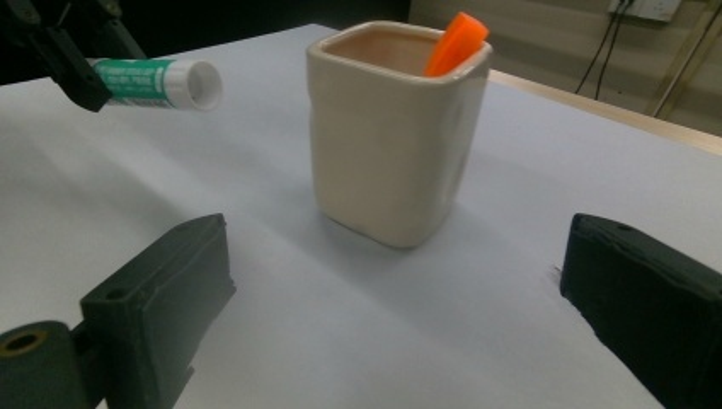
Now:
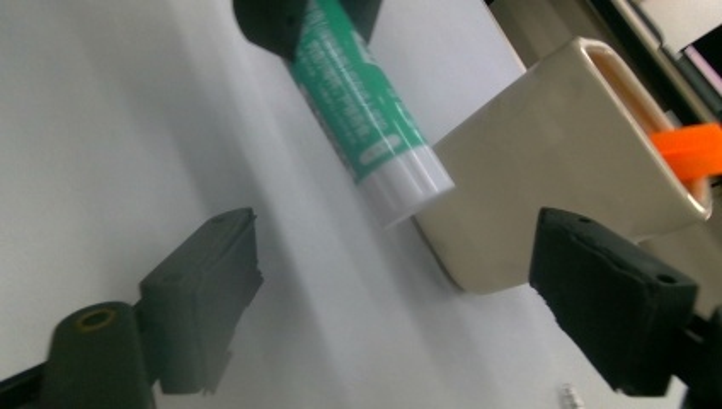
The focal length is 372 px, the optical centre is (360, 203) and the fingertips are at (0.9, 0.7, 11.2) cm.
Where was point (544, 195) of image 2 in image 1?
[372, 147]
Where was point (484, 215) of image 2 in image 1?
[361, 186]
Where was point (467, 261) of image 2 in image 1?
[384, 225]
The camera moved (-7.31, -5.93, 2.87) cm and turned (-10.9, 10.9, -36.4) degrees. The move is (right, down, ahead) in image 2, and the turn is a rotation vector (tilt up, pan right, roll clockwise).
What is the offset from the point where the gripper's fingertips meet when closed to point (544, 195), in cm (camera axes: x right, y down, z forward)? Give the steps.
In image 1: (372, 147)
Lens distortion: small
Corrected for the turn = (372, 147) rotated by (10.9, -10.9, 36.4) degrees = (360, 73)
Disparity in x = 360 - 544 = -184 px
Pixels from centre = 360 - 360 = 0 px
Depth = (focal length * move right - pixels from centre * move ahead) / disparity = (372 * (-7.31) - 0 * 2.87) / (-184) = (-2719.32 - 0) / (-184) = -2719.32 / (-184) = 14.8 cm
Right of the camera = (x - centre x) * depth / focal length = (544 - 360) * 14.8 / 372 = 7.3 cm
Down from the camera = (y - centre y) * depth / focal length = (195 - 203) * 14.8 / 372 = -0.3 cm
From the fingertips = (right, down, depth) - fingertips = (7.3, -0.3, 14.8) - (0.9, 0.7, 11.2) = (6.4, -1.0, 3.6) cm
Between the fingers? no
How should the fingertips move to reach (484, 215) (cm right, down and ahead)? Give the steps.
In image 1: (361, 186)
Lens distortion: small
Corrected for the turn = (361, 186) rotated by (10.9, -10.9, 36.4) degrees = (326, 99)
Disparity in x = 326 - 484 = -158 px
Pixels from centre = 326 - 360 = -34 px
Depth = (focal length * move right - pixels from centre * move ahead) / disparity = (372 * (-7.31) - (-34) * 2.87) / (-158) = (-2719.32 - (-97.58)) / (-158) = -2621.74 / (-158) = 16.6 cm
Right of the camera = (x - centre x) * depth / focal length = (484 - 360) * 16.6 / 372 = 5.5 cm
Down from the camera = (y - centre y) * depth / focal length = (215 - 203) * 16.6 / 372 = 0.5 cm
From the fingertips = (right, down, depth) - fingertips = (5.5, 0.5, 16.6) - (0.9, 0.7, 11.2) = (4.6, -0.2, 5.4) cm
Between the fingers? no
